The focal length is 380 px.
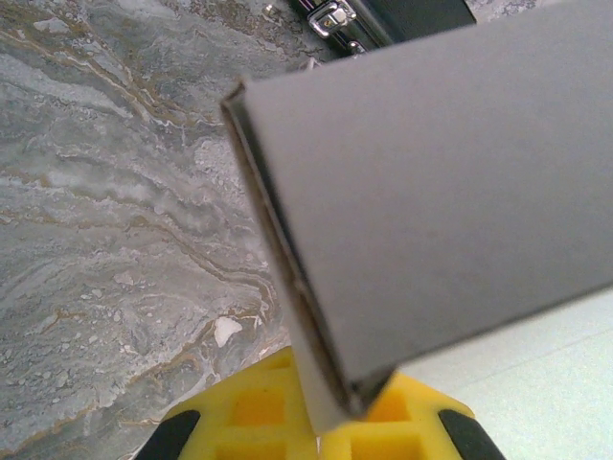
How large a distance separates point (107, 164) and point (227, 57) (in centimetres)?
13.0

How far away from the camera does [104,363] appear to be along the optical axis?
200 mm

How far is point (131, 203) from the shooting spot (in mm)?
221

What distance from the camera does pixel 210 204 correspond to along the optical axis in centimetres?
26.0

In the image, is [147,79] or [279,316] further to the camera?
[279,316]

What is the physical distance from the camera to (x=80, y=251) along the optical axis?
19.9 centimetres

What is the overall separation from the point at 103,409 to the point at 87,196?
11.4cm

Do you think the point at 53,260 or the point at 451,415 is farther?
the point at 53,260

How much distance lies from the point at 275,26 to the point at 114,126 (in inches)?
7.13

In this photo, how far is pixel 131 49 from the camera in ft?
0.762

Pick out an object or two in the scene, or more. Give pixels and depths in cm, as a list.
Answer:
- metal latch (336, 17): 33.4 cm

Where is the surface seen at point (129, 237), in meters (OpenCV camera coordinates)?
(-0.106, 0.004, 0.218)

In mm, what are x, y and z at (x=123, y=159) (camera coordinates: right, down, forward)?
(-111, -42, 220)

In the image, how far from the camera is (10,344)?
17.3 centimetres

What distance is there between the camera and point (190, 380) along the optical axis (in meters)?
0.233

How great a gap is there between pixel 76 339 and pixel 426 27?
0.423 m

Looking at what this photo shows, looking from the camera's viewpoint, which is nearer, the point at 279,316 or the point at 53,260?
the point at 53,260

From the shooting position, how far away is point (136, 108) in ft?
0.755
